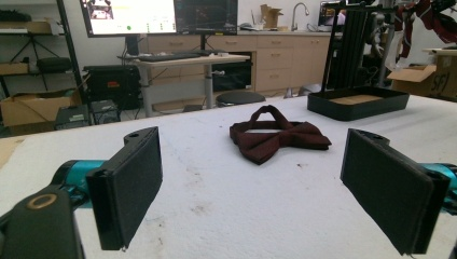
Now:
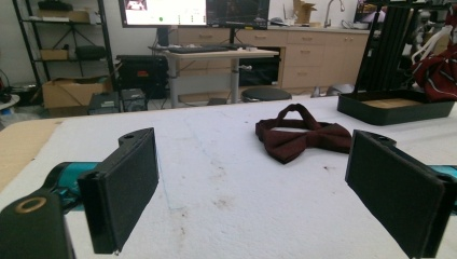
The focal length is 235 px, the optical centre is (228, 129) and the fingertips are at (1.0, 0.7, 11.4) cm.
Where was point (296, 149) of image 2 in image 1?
[269, 149]
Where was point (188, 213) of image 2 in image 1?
[165, 222]
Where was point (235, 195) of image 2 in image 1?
[212, 200]
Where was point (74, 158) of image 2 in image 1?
[40, 177]
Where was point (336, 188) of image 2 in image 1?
[310, 183]
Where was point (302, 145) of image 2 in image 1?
[275, 145]
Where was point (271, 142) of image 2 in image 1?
[245, 145]
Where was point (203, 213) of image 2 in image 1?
[180, 221]
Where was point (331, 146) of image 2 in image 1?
[303, 144]
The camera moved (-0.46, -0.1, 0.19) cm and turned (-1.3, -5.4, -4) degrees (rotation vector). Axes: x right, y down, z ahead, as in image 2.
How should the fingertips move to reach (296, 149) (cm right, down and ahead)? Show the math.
Same point in image 1: (269, 149)
Lens distortion: small
With the camera's turn undone = (269, 149) rotated by (1.3, 5.4, 4) degrees = (291, 148)
Disparity in x = 291 - 296 = -5 px, too small to triangulate
Depth by eye ~ 27.3 cm
Right of the camera = (x - centre x) * depth / focal length = (296 - 228) * 27.3 / 235 = 7.9 cm
Down from the camera = (y - centre y) * depth / focal length = (149 - 129) * 27.3 / 235 = 2.3 cm
Offset = (right, down, depth) - fingertips = (7.9, 2.3, 27.3) - (1.0, 0.7, 11.4) = (6.9, 1.6, 15.9) cm
Would the fingertips close on that exact spot? no
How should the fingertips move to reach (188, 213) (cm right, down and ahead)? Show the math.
Same point in image 1: (165, 222)
Lens distortion: small
With the camera's turn undone = (165, 222) rotated by (1.3, 5.4, 4) degrees = (183, 210)
Disparity in x = 183 - 188 = -5 px, too small to triangulate
Depth by eye ~ 18.8 cm
Right of the camera = (x - centre x) * depth / focal length = (188 - 228) * 18.8 / 235 = -3.2 cm
Down from the camera = (y - centre y) * depth / focal length = (213 - 129) * 18.8 / 235 = 6.7 cm
Offset = (right, down, depth) - fingertips = (-3.2, 6.7, 18.8) - (1.0, 0.7, 11.4) = (-4.2, 6.0, 7.4) cm
Would the fingertips close on that exact spot? no
